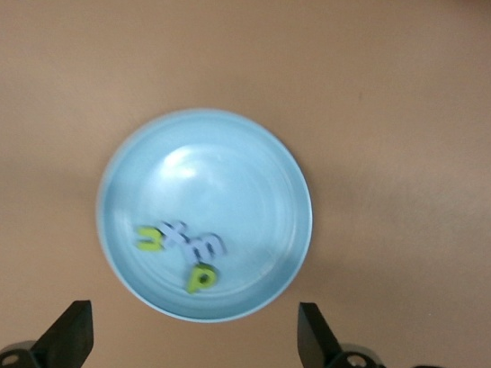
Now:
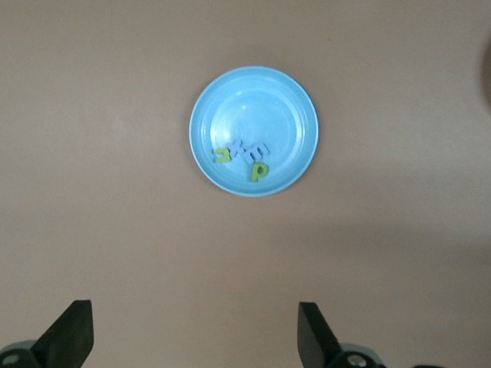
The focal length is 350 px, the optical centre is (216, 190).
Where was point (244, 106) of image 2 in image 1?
[201, 169]
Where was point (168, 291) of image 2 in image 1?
out of view
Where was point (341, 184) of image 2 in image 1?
hidden
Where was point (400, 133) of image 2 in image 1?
[434, 267]
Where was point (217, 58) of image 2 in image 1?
[175, 82]
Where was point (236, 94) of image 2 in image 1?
[192, 146]
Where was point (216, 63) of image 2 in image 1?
[172, 89]
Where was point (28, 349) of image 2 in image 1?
on the gripper
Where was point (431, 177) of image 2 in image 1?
[464, 344]
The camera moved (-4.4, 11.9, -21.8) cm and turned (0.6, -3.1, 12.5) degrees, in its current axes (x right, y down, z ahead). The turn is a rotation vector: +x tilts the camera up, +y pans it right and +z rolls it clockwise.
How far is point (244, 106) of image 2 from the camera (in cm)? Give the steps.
Same point in image 1: (201, 169)
Lens distortion: small
Corrected for the turn = (201, 169) rotated by (-0.6, 3.1, -12.5) degrees = (216, 174)
Parallax in y = 174 - 106 = 68 px
Pixels from centre = 174 - 190 = -16 px
Depth = (focal length · move down - pixels from centre · move ahead) / parallax = (350 · 11.9 - (-16) · (-21.8)) / 68 = (4165 - 348.8) / 68 = 3816.2 / 68 = 56.1 cm
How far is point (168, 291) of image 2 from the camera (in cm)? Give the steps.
Same point in image 1: out of view, so can't triangulate
Estimated depth ≈ 61.1 cm
